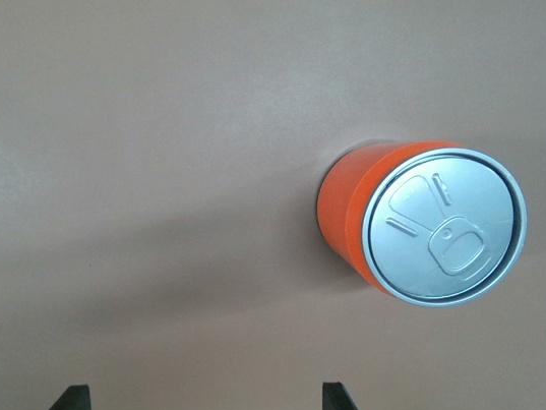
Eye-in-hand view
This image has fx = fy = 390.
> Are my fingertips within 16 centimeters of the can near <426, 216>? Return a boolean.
false
